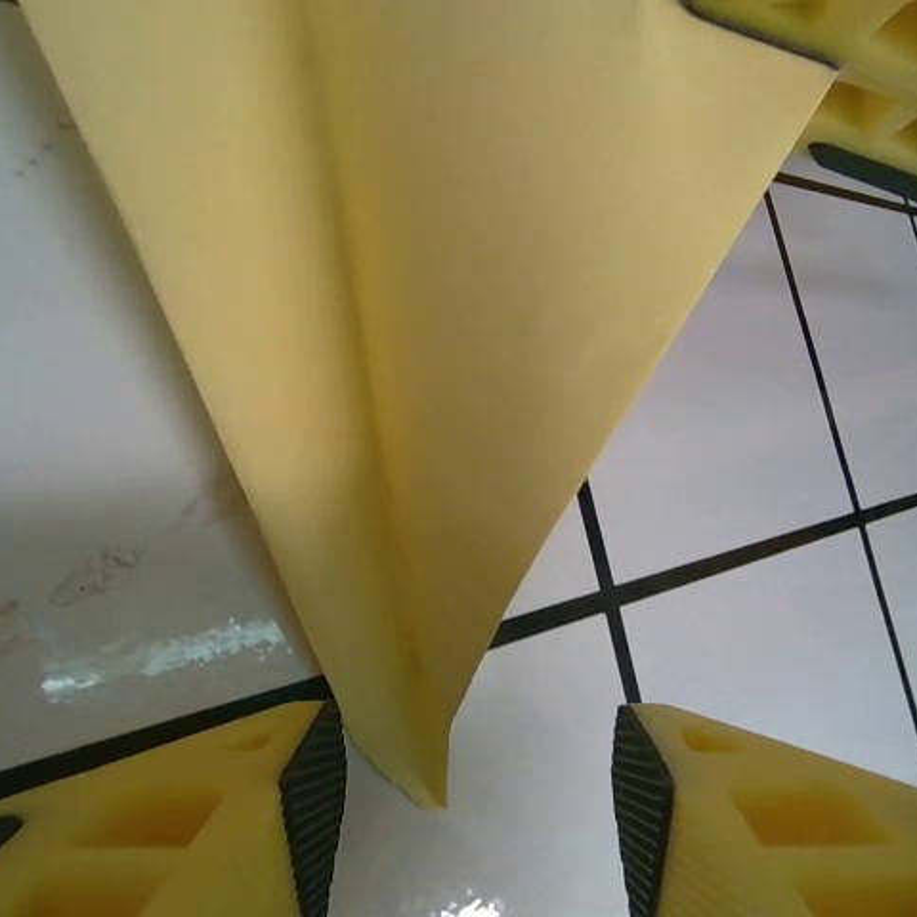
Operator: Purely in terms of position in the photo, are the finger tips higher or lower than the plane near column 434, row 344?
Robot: lower
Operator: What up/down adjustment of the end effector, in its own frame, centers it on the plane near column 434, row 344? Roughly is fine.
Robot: 0.04 m up
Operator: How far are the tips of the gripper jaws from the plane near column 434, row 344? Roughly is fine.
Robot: 0.05 m
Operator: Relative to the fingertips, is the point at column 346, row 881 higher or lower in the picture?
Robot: lower
